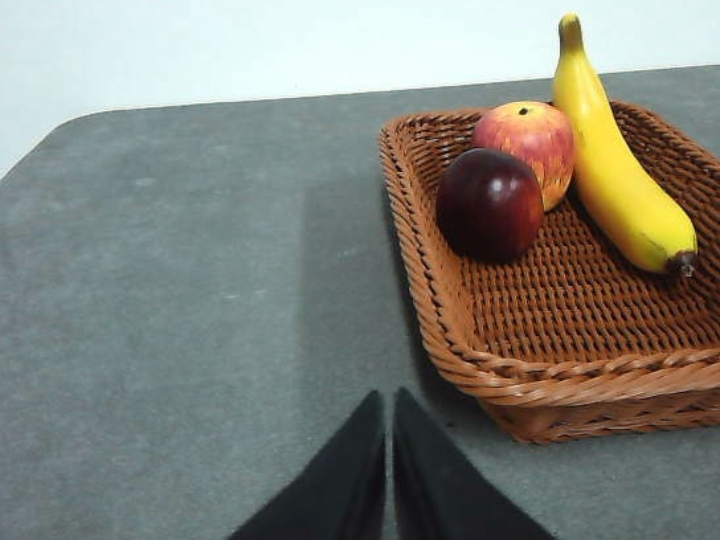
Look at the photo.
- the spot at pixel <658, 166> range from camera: 37.8 centimetres
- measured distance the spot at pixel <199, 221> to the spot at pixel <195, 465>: 22.3 centimetres
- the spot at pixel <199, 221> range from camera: 44.4 centimetres
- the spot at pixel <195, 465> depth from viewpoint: 26.2 centimetres
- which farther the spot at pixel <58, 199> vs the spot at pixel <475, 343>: the spot at pixel <58, 199>
